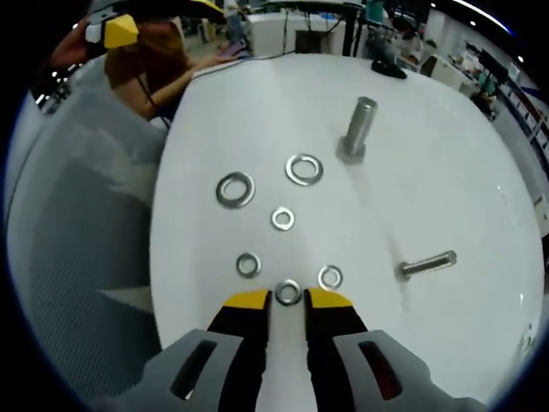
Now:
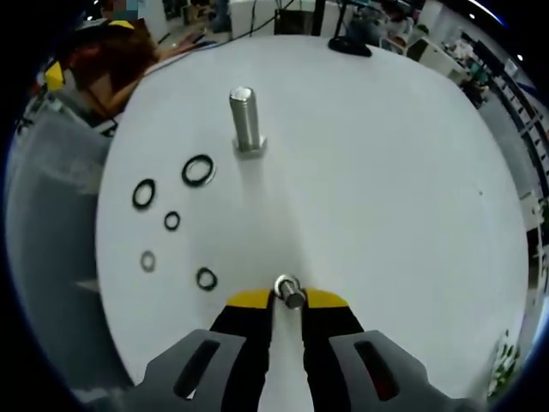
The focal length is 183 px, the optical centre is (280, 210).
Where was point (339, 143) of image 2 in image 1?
[412, 157]
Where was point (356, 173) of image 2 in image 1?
[428, 182]
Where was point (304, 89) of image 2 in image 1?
hidden
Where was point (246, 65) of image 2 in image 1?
[312, 79]
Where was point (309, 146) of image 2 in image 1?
[393, 157]
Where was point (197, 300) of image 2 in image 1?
hidden
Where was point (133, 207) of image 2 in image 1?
[218, 202]
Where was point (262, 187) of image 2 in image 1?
[370, 189]
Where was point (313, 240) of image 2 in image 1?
[413, 235]
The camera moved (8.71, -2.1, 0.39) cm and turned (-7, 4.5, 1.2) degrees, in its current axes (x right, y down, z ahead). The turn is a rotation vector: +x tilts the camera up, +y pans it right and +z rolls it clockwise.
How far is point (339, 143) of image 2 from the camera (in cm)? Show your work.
Match in image 1: (412, 157)
Lens distortion: too large to triangulate
Estimated depth: about 17.6 cm
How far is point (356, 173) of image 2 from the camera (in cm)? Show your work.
Match in image 1: (428, 182)
Lens distortion: too large to triangulate
Estimated depth: about 16.5 cm
